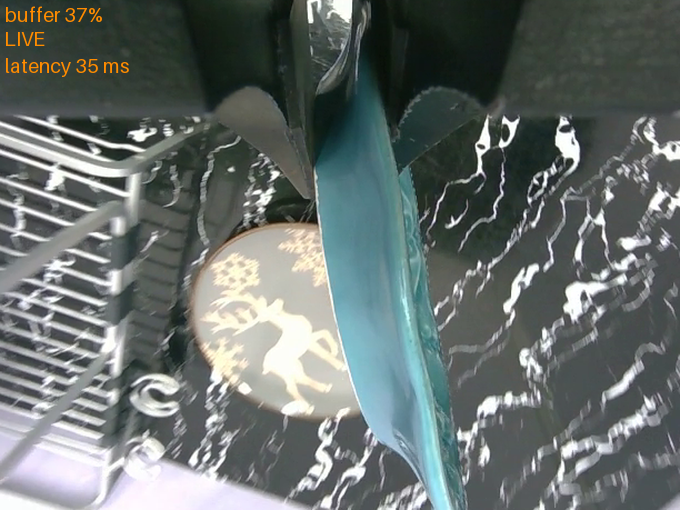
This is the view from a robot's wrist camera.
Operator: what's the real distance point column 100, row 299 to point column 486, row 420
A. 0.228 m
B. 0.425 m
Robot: B
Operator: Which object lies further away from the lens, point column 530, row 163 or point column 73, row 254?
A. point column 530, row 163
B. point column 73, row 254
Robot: B
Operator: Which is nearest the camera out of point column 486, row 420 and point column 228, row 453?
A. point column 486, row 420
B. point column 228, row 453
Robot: A
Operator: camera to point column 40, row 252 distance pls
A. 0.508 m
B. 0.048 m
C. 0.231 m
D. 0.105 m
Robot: C
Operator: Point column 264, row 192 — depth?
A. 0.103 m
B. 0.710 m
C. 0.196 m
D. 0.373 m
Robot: D
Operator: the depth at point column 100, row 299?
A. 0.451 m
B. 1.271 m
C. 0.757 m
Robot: A
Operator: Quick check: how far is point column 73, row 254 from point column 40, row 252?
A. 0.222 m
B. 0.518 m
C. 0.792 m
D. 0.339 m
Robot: A
